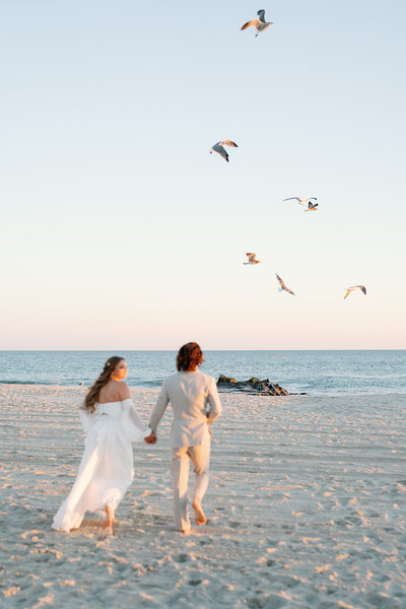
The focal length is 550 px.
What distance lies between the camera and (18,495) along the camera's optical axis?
21.6ft

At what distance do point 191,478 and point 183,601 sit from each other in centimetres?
401

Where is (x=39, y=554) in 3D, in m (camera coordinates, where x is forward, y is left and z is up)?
(4.74, 1.40, -2.14)

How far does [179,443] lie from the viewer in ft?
17.4

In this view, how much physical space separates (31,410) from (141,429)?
438 inches

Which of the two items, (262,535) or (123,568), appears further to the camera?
(262,535)

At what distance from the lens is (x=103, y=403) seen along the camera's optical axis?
5.55 meters

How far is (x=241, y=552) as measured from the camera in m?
4.81

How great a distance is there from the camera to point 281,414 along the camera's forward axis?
1581 centimetres

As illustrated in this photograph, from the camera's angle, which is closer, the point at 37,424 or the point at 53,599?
the point at 53,599

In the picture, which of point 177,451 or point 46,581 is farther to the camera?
point 177,451

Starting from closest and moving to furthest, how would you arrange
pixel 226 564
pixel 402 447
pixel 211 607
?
1. pixel 211 607
2. pixel 226 564
3. pixel 402 447

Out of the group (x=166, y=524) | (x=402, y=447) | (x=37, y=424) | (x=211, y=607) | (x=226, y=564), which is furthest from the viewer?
(x=37, y=424)

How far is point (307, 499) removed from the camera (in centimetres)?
649

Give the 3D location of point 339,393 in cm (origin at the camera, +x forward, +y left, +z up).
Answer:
(3481, -858, -558)

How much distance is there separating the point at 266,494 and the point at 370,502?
3.98 feet

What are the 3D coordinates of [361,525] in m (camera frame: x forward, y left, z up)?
(5.58, -1.60, -2.22)

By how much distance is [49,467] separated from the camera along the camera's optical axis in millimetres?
8227

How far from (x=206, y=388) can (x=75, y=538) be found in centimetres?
185

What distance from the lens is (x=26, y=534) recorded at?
524cm

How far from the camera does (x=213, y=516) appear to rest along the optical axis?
5.88 m

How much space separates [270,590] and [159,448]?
236 inches

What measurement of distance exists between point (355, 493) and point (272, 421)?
7169mm
